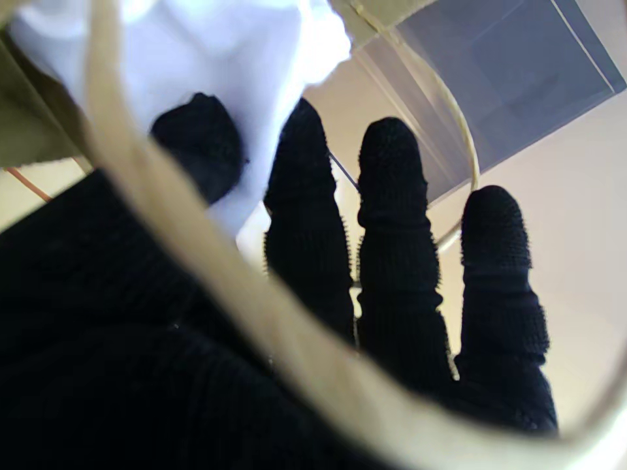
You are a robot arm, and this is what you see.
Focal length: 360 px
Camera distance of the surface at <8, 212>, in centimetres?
That's 57.0 cm.
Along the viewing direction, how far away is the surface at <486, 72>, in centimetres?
Its depth is about 43.4 cm.
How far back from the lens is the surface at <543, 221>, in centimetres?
46.3 cm or so.
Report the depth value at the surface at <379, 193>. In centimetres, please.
The camera is 10.5 cm from the surface at <379, 193>.
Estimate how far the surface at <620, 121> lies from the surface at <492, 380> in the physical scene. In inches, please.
Looks like 19.3 in.
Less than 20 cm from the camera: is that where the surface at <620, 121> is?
no
